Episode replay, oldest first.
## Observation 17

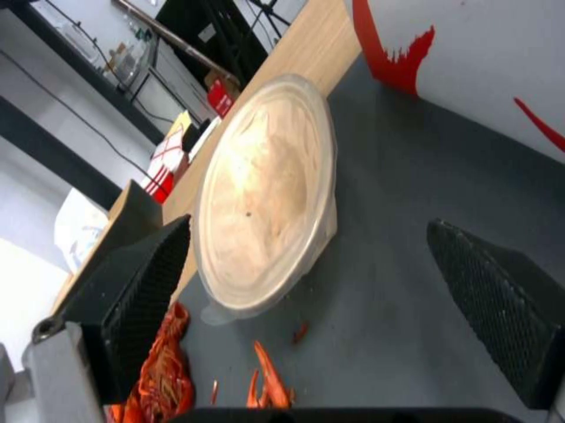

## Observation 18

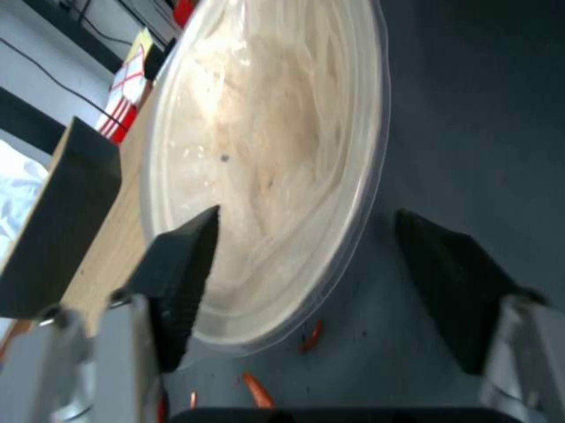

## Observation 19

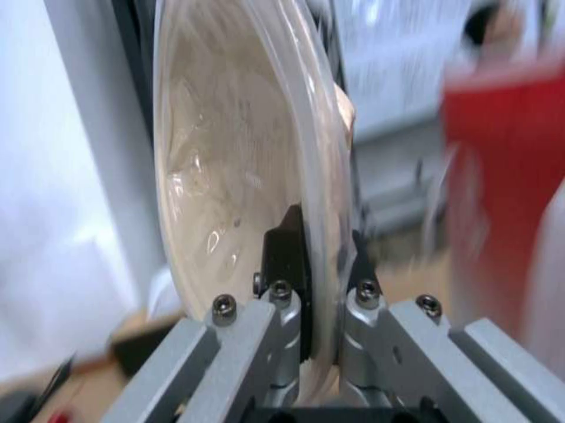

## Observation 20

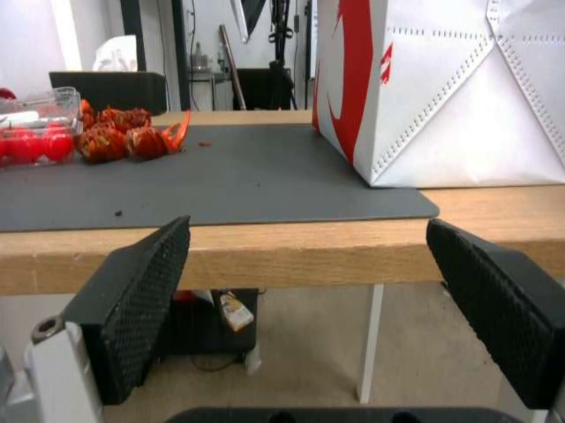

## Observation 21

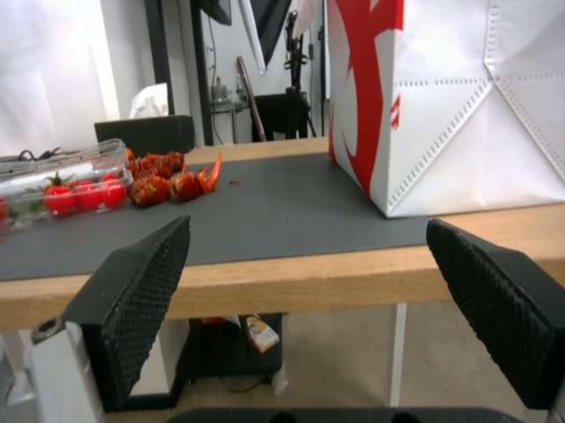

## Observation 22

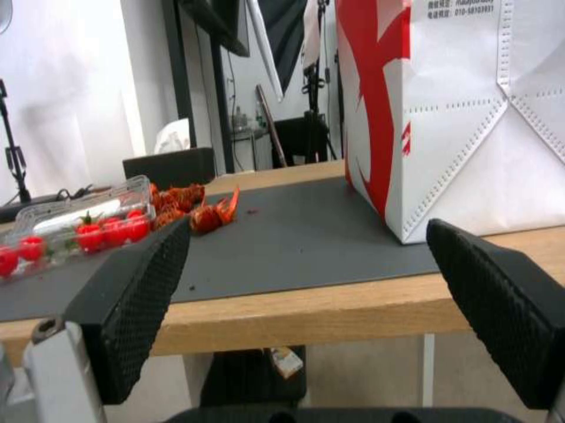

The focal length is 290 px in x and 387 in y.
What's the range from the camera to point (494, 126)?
0.251 m
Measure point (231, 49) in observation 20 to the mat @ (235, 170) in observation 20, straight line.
2.591 m
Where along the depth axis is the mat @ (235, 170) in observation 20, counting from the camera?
0.300 m
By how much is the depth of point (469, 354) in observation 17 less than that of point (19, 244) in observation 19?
0.491 m
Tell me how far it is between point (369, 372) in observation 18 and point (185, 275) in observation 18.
0.091 m
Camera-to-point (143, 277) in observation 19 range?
0.769 m
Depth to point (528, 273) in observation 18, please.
0.106 m
